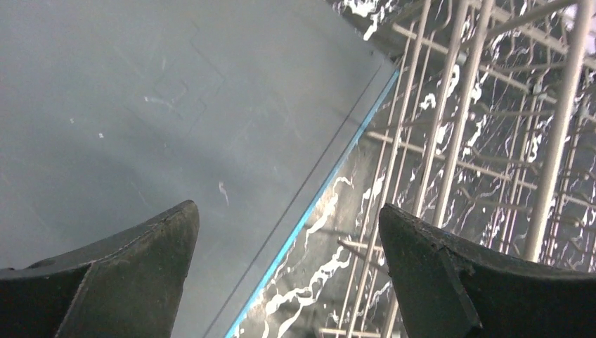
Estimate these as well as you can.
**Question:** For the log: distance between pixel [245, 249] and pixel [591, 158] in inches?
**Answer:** 21.0 inches

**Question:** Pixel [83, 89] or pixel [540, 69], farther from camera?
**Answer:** pixel [540, 69]

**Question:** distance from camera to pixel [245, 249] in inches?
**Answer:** 10.0 inches

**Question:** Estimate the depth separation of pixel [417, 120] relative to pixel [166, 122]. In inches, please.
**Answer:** 4.8 inches

